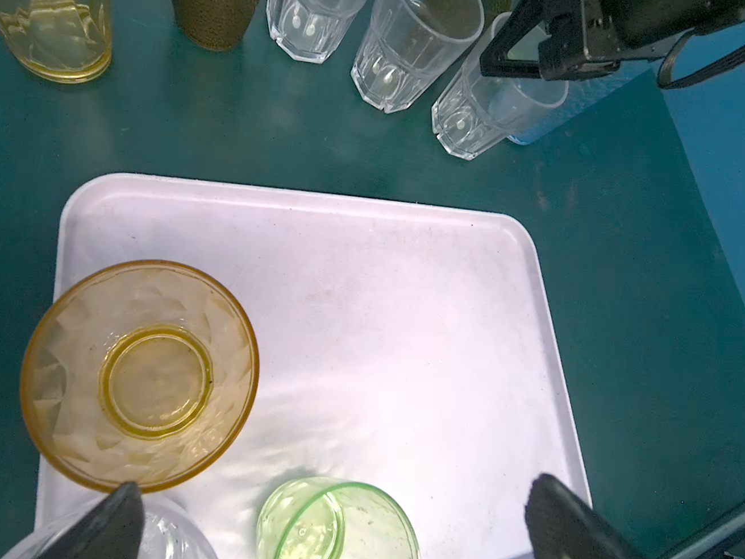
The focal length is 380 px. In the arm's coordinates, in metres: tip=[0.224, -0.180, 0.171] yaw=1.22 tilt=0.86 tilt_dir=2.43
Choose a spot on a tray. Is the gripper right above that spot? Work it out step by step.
Tray: pixel (412, 384)
Going straight down, the gripper lands at: (232, 446)
Gap right in the picture: about 0.130 m
Gap up in the picture: about 0.036 m
Picture right, in the arm's axes = (cos(yaw), sin(yaw)) = (cos(1.22), sin(1.22)) = (0.344, 0.939)
Picture up, in the arm's axes = (-sin(yaw), cos(yaw)) = (-0.939, 0.344)
Move = gap right * picture right + gap up * picture up = 0.130 * (0.344, 0.939) + 0.036 * (-0.939, 0.344) = (0.011, 0.134) m
Goal = tip + move = (0.224, -0.180) + (0.011, 0.134) = (0.235, -0.046) m
Distance to move = sqrt(0.011^2 + 0.134^2) = 0.134 m
Lined up (within 0.02 m)? 0.134 >= 0.02, so no
